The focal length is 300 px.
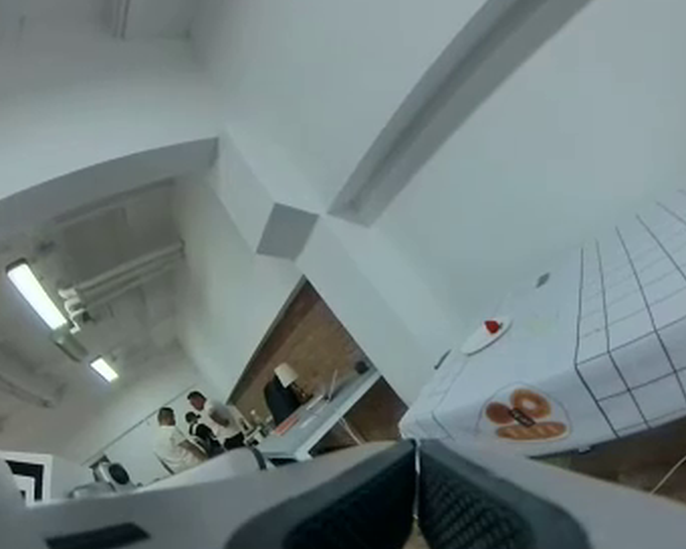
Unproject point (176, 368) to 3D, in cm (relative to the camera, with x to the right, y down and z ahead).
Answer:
(-262.7, 140.5, 457.7)

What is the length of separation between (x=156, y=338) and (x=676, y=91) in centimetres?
579.4

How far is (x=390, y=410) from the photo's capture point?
81.37 inches

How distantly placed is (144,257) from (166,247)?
0.839ft

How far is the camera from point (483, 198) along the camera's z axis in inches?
38.74

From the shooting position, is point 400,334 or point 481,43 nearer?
point 481,43

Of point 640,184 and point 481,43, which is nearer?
point 640,184

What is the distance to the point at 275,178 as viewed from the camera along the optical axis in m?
1.35

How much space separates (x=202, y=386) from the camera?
15.033 feet

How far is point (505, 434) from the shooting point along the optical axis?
1.403 feet

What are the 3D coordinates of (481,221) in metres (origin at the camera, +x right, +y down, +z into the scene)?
(0.494, -0.201, 1.023)

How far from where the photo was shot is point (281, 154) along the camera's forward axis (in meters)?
1.43

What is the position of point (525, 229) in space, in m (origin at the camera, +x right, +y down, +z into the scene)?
(0.615, -0.164, 0.913)

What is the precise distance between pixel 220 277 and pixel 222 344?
1088 millimetres

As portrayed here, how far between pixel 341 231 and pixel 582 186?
960mm

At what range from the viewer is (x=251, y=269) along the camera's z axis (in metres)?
2.25

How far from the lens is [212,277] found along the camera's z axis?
2.84 metres

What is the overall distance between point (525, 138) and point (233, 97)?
57.73 inches

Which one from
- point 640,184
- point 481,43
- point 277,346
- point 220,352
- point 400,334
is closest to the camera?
point 640,184

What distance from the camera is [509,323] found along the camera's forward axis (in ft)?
2.11

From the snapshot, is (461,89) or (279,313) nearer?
(461,89)

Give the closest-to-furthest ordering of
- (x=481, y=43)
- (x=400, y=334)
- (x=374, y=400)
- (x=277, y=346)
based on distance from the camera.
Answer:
(x=481, y=43) < (x=400, y=334) < (x=374, y=400) < (x=277, y=346)

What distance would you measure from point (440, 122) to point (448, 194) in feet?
0.88
